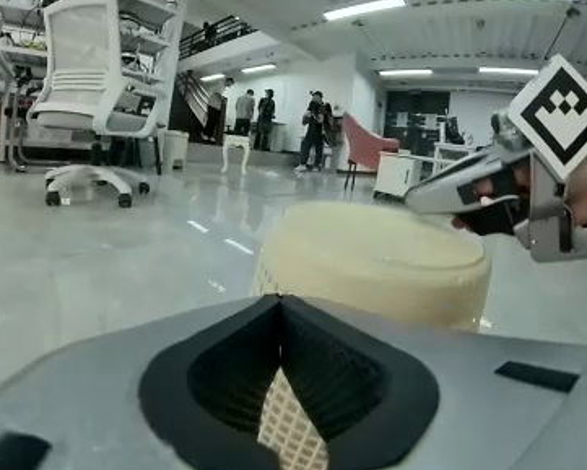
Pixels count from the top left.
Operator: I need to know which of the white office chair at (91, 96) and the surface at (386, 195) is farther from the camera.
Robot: Farther: the surface at (386, 195)
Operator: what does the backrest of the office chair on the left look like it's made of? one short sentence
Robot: It looks like mesh on a plastic frame.
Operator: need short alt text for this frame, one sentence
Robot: Gripper camera view of a round cream-colored stool or table in an open office, with people standing in the background.
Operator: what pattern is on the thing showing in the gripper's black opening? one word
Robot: Grid
